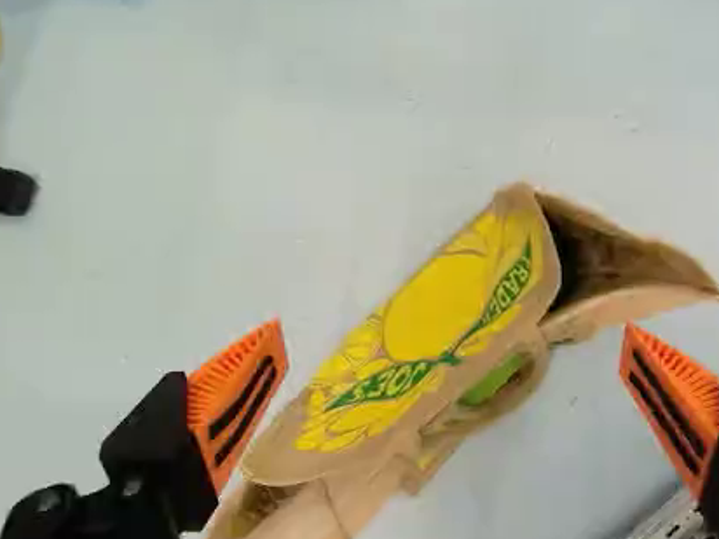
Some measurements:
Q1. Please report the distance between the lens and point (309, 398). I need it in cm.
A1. About 55 cm

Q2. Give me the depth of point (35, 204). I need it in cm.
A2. About 76 cm

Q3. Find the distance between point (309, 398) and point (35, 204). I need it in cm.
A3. About 55 cm

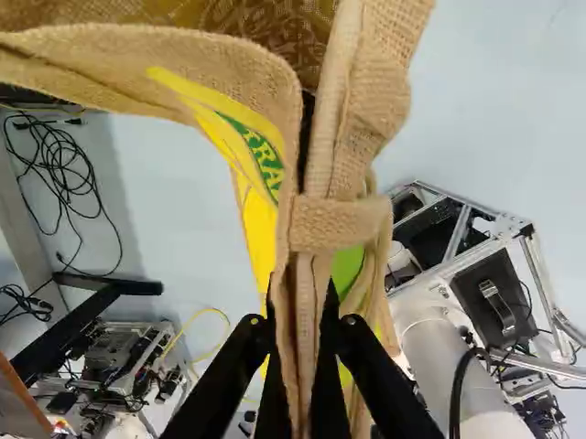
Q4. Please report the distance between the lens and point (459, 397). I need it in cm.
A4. About 32 cm

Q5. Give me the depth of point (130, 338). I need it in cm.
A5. About 111 cm

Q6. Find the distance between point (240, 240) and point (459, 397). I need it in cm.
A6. About 93 cm

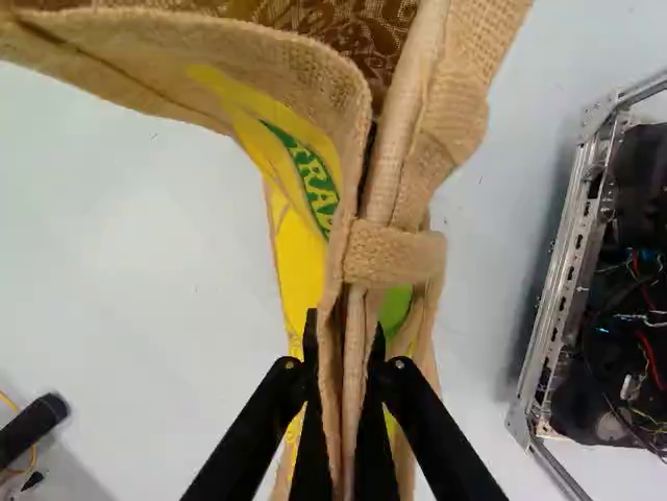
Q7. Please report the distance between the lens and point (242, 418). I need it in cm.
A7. About 10 cm

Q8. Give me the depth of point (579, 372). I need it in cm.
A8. About 37 cm

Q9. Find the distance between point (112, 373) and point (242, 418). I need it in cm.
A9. About 63 cm

